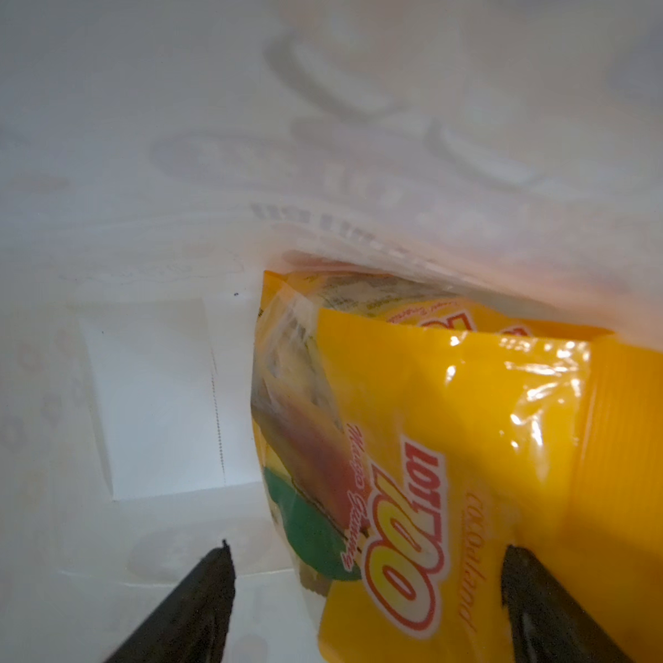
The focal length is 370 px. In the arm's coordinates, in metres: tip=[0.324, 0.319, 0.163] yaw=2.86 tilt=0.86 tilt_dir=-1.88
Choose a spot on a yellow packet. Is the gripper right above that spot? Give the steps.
Yellow packet: pixel (515, 430)
Spot straight below the gripper: (360, 562)
Gap right in the image ≈ 0.035 m
Gap up in the image ≈ 0.029 m
Image right, in the arm's axes = (cos(yaw), sin(yaw)) = (cos(2.86), sin(2.86)) = (-0.961, 0.278)
Image up, in the arm's axes = (-sin(yaw), cos(yaw)) = (-0.278, -0.961)
Move = gap right × image right + gap up × image up = 0.035 × (-0.961, 0.278) + 0.029 × (-0.278, -0.961) = (-0.042, -0.018) m
Goal = tip + move = (0.324, 0.319) + (-0.042, -0.018) = (0.282, 0.301) m
Length of the move = √((-0.042)² + (-0.018)²) = 0.046 m
Lined up (within 0.02 m)? 0.046 ≥ 0.02, so no
